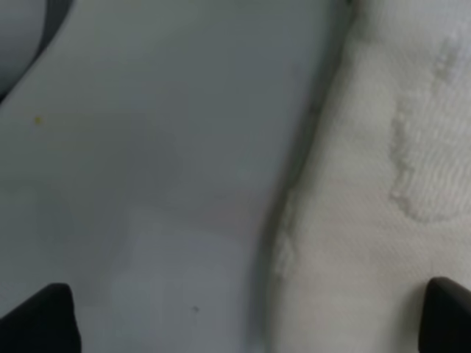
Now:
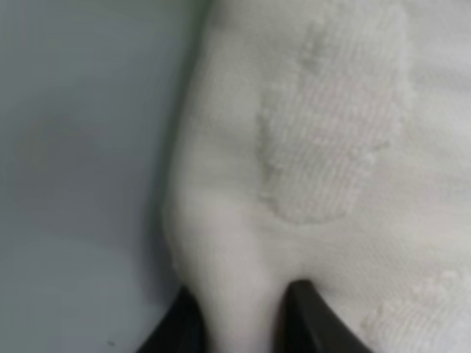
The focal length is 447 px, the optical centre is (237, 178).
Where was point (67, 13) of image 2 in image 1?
[157, 18]
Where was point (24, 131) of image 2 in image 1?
[108, 119]
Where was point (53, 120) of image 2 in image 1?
[135, 111]
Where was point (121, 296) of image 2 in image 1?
[179, 271]
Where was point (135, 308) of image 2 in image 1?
[190, 283]
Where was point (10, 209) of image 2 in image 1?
[87, 189]
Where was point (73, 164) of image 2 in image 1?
[149, 150]
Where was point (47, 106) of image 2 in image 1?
[131, 98]
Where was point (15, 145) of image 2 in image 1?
[98, 132]
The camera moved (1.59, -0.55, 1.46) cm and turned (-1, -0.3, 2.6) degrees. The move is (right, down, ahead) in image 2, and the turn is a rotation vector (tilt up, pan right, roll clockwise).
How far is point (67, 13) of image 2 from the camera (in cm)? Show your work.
Match in image 1: (157, 18)
Lens distortion: small
Corrected for the turn = (157, 18) rotated by (1, 0.3, -2.6) degrees = (152, 13)
Shift in x = 152 - 67 = 85 px
Pixels from centre = 152 - 237 = -85 px
Depth = (focal length * move right - pixels from centre * move ahead) / shift = (447 * 1.59 - (-85) * 1.46) / 85 = (710.73 - (-124.1)) / 85 = 834.83 / 85 = 9.8 cm
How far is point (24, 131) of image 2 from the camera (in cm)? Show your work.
Match in image 1: (108, 119)
Lens distortion: small
Corrected for the turn = (108, 119) rotated by (1, 0.3, -2.6) degrees = (108, 117)
Shift in x = 108 - 24 = 84 px
Pixels from centre = 108 - 237 = -129 px
Depth = (focal length * move right - pixels from centre * move ahead) / shift = (447 * 1.59 - (-129) * 1.46) / 84 = (710.73 - (-188.34)) / 84 = 899.07 / 84 = 10.7 cm
